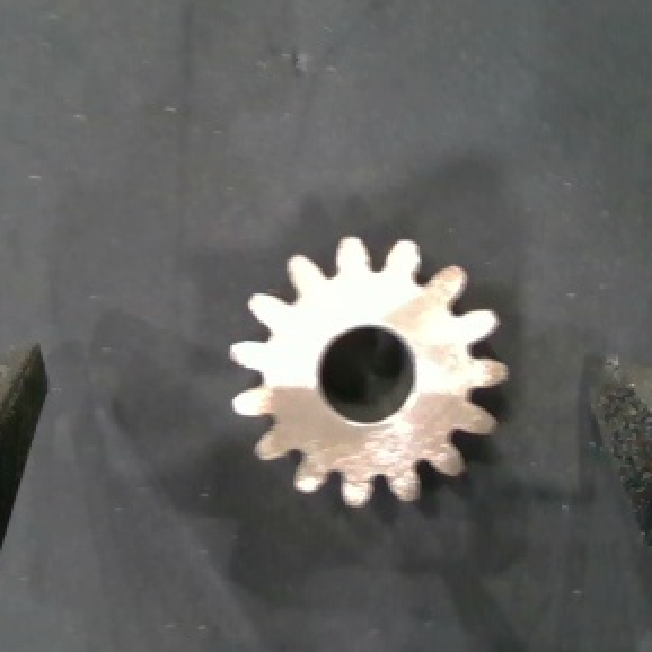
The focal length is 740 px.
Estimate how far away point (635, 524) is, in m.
0.139
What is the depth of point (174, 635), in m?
0.150
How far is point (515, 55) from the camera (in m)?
0.126
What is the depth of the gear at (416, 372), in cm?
11.2
